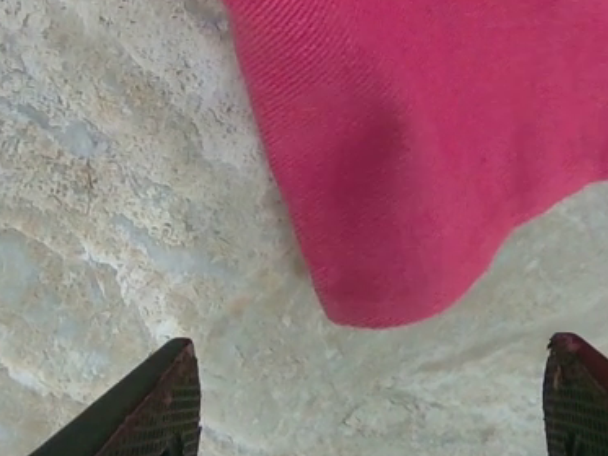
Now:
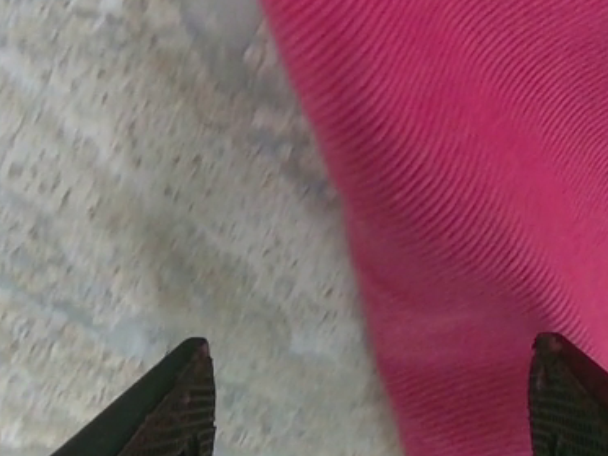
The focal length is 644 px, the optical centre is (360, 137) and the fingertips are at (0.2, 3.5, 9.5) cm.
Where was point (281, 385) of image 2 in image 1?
[197, 187]
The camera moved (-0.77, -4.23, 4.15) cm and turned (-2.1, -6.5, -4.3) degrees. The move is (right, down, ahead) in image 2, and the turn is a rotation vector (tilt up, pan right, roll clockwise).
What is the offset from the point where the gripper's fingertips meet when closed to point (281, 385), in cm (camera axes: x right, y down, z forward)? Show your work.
In image 1: (197, 187)
Lens distortion: small
Corrected for the turn = (197, 187) rotated by (2.1, 6.5, 4.3) degrees = (271, 153)
Shift in y = 153 − 385 = -232 px
Pixels from centre = 153 − 137 = 16 px
Depth = (focal length × move down − pixels from centre × move ahead) / shift = (644 × (-4.23) − 16 × 4.15) / (-232) = (-2724.12 − 66.4) / (-232) = -2790.52 / (-232) = 12.0 cm
Right of the camera = (x − centre x) × depth / focal length = (281 − 360) × 12.0 / 644 = -1.5 cm
Down from the camera = (y − centre y) × depth / focal length = (385 − 137) × 12.0 / 644 = 4.6 cm
From the fingertips = (right, down, depth) − fingertips = (-1.5, 4.6, 12.0) − (0.2, 3.5, 9.5) = (-1.7, 1.1, 2.5) cm
Would closing now pinch that exact spot? no
